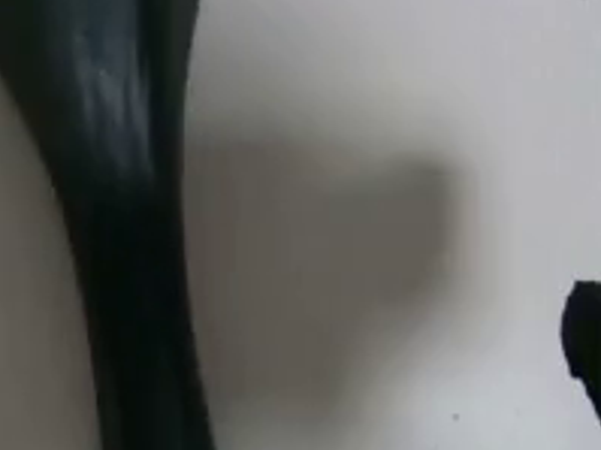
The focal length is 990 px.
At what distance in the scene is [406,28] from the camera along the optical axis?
0.174 meters

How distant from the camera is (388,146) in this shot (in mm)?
174

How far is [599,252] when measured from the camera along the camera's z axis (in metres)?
0.182

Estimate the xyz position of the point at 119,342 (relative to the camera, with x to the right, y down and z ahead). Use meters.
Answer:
(-0.029, 0.019, 0.156)

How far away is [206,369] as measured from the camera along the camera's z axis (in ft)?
0.556

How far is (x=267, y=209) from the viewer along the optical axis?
17.1cm

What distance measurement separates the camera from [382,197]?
17.4 centimetres

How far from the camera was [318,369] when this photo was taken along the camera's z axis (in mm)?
173

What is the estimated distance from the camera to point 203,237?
16.9cm

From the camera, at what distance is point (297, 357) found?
172 mm

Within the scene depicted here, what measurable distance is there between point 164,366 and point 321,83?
0.054 meters

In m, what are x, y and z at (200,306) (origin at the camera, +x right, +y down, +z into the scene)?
(-0.017, 0.014, 0.169)

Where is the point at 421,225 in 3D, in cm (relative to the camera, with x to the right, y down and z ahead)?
(2.0, 0.0, 17.5)
